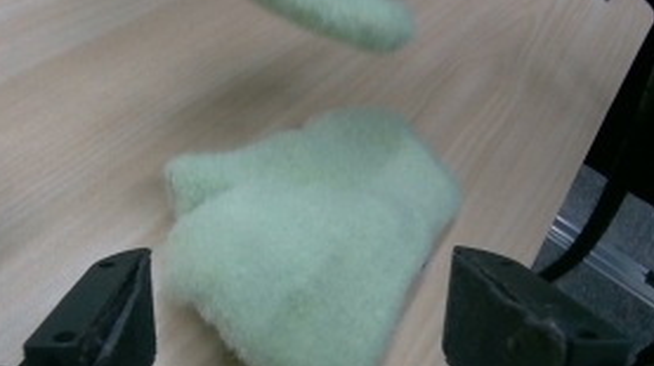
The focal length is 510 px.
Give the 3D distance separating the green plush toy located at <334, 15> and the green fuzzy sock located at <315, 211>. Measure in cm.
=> Roughly 5.8 centimetres.
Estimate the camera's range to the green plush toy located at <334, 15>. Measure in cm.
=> It's about 15.0 centimetres away.
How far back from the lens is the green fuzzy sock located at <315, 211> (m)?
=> About 0.154 metres from the camera.
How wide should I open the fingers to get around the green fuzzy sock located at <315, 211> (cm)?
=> It measures about 7.1 centimetres.
